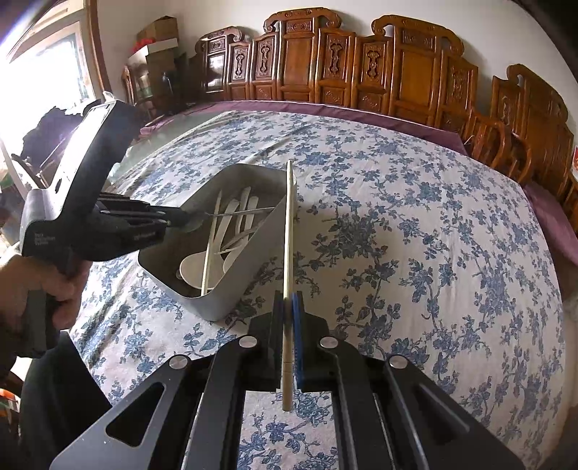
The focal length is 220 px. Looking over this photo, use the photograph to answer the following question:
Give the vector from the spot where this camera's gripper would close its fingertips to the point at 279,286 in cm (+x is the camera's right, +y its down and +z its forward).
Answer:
(-1.0, 1.0, 11.2)

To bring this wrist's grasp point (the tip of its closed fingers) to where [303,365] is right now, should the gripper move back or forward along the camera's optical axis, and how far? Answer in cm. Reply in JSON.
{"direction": "back", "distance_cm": 5.8}

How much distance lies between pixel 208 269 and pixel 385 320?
19.1 centimetres

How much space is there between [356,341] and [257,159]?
0.380 metres

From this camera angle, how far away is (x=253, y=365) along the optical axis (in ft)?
0.235

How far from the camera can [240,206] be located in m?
0.315

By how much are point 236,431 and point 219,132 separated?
68.1cm

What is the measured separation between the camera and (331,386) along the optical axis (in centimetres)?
6.7

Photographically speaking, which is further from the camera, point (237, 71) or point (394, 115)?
point (237, 71)

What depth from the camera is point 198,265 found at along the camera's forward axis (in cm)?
22.5

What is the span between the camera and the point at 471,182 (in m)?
0.362

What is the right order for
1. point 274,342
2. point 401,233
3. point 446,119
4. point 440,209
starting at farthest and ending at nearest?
point 446,119
point 440,209
point 401,233
point 274,342

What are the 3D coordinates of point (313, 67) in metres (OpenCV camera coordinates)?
(0.149, -1.044, 1.004)

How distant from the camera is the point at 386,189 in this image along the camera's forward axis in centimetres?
34.2

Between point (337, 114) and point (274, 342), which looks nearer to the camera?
point (274, 342)

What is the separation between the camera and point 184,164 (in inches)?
18.03

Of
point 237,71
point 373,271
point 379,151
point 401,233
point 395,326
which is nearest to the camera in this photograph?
point 395,326

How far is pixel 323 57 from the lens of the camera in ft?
3.082

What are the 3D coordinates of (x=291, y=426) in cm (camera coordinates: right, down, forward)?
(0.3, 15.7, 14.5)

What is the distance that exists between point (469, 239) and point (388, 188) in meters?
0.163

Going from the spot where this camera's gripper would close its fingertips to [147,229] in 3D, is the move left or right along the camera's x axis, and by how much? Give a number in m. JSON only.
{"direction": "left", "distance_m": 0.102}

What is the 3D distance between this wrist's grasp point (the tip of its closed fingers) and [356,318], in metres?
0.112

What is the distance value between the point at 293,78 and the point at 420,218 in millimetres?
1281

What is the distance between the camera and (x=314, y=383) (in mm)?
67

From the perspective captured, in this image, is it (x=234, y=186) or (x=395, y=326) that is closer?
(x=395, y=326)

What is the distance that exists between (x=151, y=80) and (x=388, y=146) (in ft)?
6.230

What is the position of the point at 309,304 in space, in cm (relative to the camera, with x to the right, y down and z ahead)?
(2.2, 6.3, 22.4)
